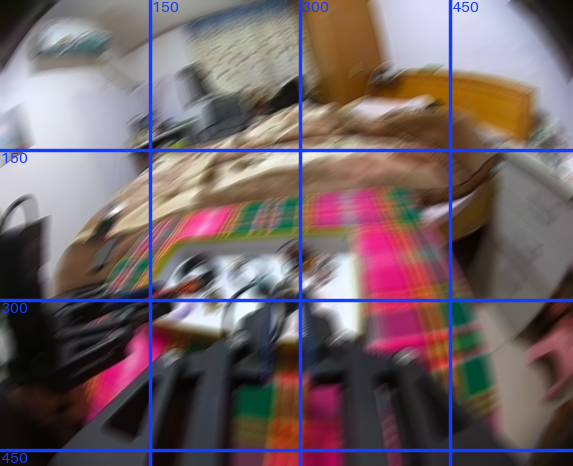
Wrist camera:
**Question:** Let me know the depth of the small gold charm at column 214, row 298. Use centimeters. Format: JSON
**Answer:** {"answer_cm": 25.3}

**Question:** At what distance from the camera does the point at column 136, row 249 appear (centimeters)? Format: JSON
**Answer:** {"answer_cm": 41.4}

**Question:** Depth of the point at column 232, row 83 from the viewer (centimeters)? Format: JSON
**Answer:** {"answer_cm": 201.9}

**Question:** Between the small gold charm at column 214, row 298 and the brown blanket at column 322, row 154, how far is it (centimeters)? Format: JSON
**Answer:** {"answer_cm": 69.1}

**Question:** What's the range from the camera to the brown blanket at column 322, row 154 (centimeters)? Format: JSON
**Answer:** {"answer_cm": 77.4}

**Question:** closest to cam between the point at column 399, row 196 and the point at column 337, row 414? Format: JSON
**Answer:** {"answer": "point at column 337, row 414"}

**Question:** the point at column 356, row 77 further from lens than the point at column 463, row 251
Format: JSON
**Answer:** {"answer": true}

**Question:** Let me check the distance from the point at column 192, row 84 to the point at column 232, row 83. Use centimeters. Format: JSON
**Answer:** {"answer_cm": 54.9}

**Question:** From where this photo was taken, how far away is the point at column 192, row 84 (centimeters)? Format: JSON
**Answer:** {"answer_cm": 203.1}

